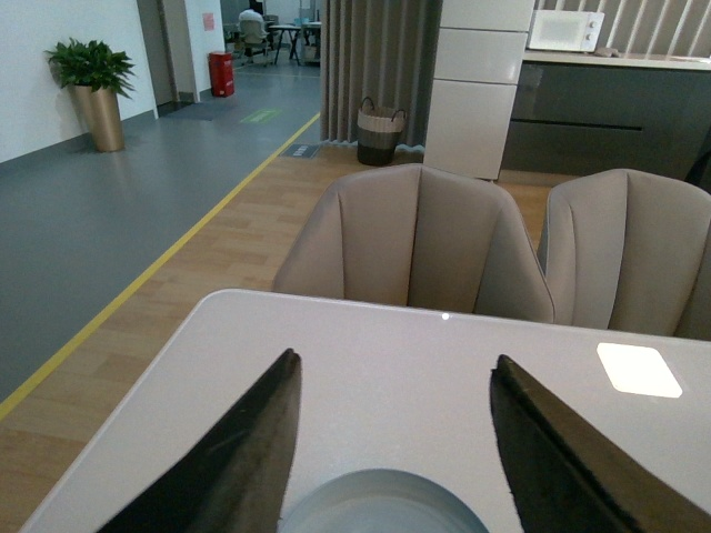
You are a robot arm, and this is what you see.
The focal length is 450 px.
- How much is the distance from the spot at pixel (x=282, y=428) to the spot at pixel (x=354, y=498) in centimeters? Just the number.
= 39.7
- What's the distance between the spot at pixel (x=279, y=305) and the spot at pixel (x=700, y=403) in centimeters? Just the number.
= 61.5
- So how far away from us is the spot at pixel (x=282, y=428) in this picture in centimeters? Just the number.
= 8.2
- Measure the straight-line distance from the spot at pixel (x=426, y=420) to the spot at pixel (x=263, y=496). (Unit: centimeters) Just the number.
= 48.7
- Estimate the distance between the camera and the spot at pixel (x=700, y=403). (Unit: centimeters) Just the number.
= 57.4
